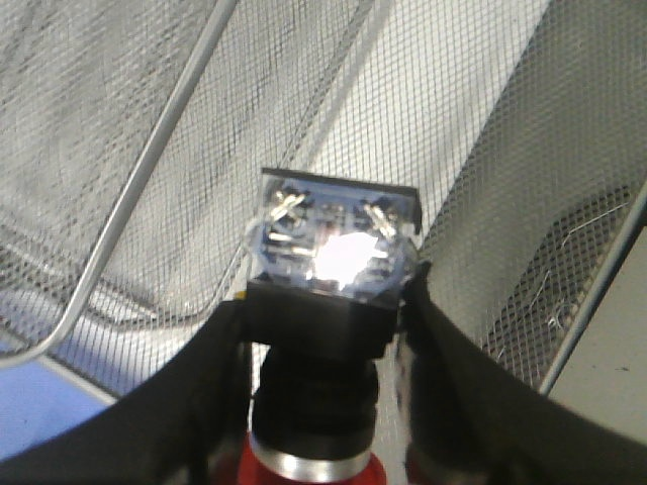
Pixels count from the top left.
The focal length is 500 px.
Operator: How far would I have to move to get from the surface at [286, 469] to the surface at [23, 406] in a straight line?
a: 25 inches
b: 12 inches
Robot: b
Operator: Who's closer to the camera, the surface at [286, 469] or the surface at [10, 205]?
a: the surface at [286, 469]
b: the surface at [10, 205]
Robot: a
Operator: Based on this photo, what's the distance between the surface at [24, 407] and the surface at [311, 323]?
a: 6 inches
b: 12 inches
c: 3 inches
Robot: b
Operator: Quick one: depth of the surface at [311, 323]?
a: 2 inches
b: 9 inches
c: 4 inches
d: 1 inch
Robot: c
Operator: How far are the surface at [168, 174] and the surface at [10, 205] from each other?
a: 4 inches
b: 7 inches
c: 2 inches
Robot: a
